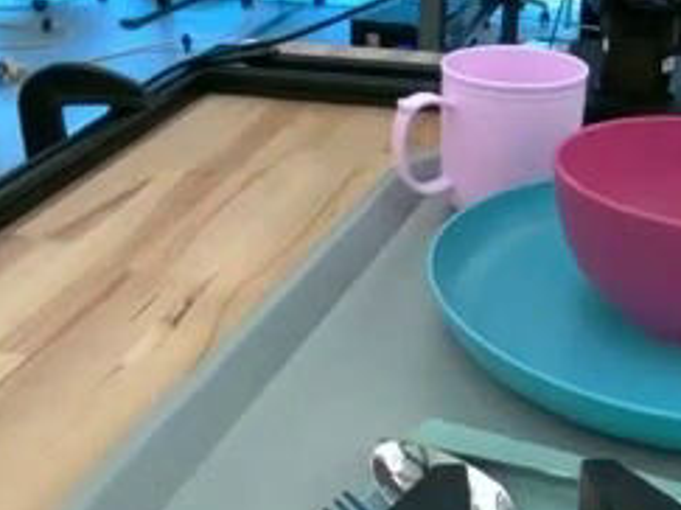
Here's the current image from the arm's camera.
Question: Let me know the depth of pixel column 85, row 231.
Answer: 576 millimetres

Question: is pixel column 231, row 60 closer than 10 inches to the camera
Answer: No

